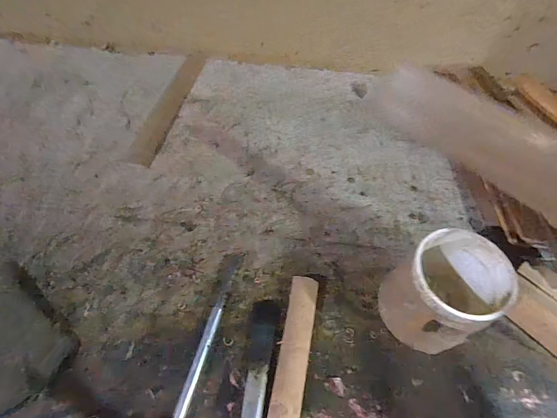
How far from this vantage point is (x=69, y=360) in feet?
1.134

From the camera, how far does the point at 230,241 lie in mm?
453

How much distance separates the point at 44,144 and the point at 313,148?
45.6 cm

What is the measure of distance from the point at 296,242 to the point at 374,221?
126 millimetres

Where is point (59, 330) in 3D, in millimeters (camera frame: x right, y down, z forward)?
(-240, 133, 361)

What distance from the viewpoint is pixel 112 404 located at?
1.077 ft

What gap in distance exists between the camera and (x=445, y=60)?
69.4cm

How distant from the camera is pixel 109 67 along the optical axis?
2.328 feet

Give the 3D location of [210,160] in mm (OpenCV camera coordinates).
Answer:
(-114, -82, 552)

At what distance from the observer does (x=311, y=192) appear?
1.707 feet

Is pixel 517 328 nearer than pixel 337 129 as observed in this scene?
Yes

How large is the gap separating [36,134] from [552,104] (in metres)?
0.860

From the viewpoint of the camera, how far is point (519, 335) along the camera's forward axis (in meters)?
0.392

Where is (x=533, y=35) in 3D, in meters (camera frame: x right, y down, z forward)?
(0.495, -0.337, 0.639)

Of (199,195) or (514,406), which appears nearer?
(514,406)

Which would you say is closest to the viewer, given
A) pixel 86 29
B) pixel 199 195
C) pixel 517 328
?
pixel 517 328

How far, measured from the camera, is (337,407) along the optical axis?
0.339 metres

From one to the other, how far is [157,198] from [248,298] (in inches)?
8.32

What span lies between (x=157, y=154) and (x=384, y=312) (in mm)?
423

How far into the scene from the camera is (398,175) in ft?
1.822

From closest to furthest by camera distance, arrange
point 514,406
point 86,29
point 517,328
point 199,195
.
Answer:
point 514,406 → point 517,328 → point 199,195 → point 86,29

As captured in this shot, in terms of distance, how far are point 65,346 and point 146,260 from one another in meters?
0.122

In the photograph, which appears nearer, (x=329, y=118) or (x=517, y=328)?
(x=517, y=328)
